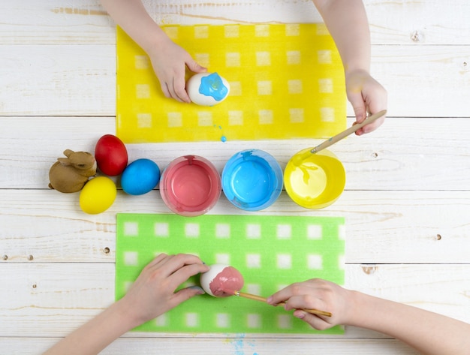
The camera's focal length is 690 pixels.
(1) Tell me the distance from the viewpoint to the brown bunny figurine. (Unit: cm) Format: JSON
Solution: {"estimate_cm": 86.0}
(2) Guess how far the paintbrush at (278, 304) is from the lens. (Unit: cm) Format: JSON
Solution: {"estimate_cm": 84.2}
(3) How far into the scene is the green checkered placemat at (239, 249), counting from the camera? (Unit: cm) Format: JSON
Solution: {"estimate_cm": 90.1}
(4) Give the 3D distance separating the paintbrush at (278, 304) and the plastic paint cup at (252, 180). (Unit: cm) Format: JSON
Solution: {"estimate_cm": 16.6}
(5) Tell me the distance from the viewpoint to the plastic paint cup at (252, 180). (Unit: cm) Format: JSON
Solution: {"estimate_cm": 90.2}
